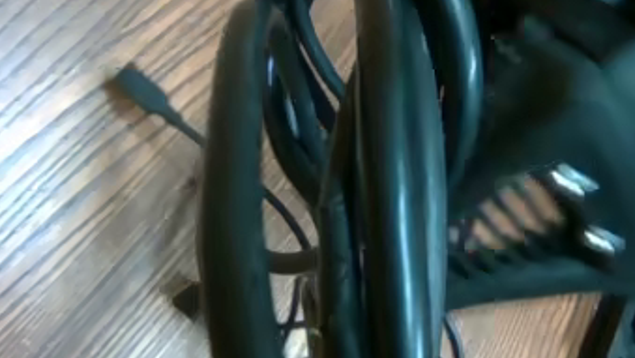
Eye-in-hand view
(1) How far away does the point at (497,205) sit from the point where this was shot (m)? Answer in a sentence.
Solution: The point at (497,205) lies at roughly 0.120 meters from the camera.
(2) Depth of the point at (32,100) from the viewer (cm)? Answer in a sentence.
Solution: The distance from the camera to the point at (32,100) is 29.0 centimeters.
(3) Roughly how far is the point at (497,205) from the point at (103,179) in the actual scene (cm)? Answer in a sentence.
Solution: The 3D distance between the point at (497,205) and the point at (103,179) comes to 22.4 centimeters.
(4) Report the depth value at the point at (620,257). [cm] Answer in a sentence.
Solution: Relative to the camera, the point at (620,257) sits at a depth of 12.3 centimeters.
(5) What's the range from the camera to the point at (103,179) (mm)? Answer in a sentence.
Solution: From the viewpoint of this photo, the point at (103,179) is 299 millimeters away.
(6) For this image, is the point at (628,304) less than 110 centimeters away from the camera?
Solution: yes
